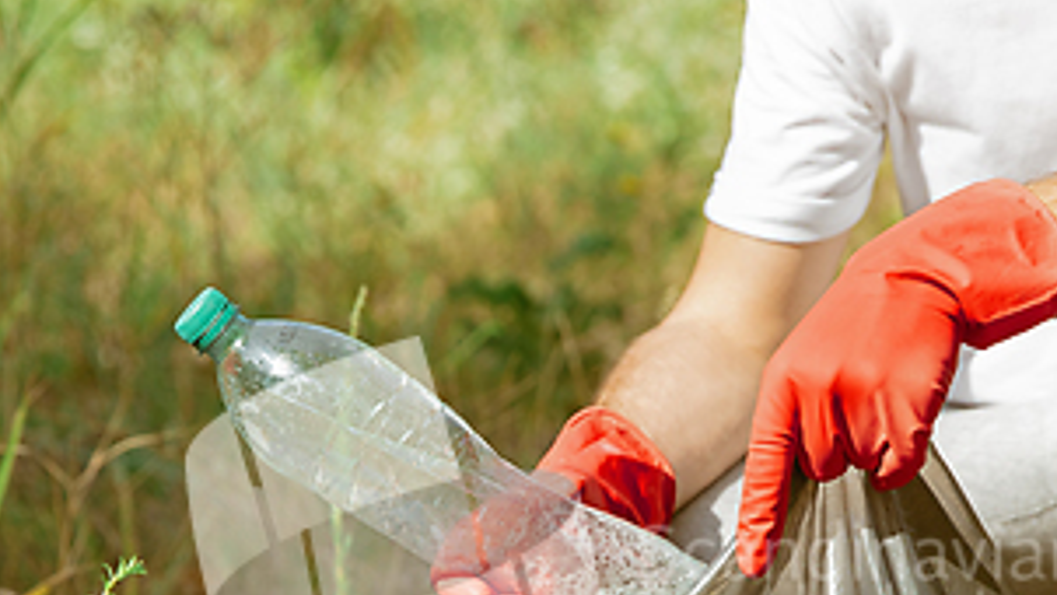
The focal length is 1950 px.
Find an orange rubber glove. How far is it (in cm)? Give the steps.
Position in the image: (897, 344)
Edges: (740, 565), (1037, 201)
Apparent size = sqrt((1037 - 740)**2 + (565 - 201)**2) = 470 px
True size ~ 22.4 cm
Distance from the camera = focal length * true size / apparent size = 1950 * 22.4 / 470 = 92.9 cm
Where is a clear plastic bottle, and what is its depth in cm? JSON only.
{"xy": [428, 477], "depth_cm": 114.0}
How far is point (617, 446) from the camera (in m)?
1.085
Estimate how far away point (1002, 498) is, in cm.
117.1
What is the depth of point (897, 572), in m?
0.898
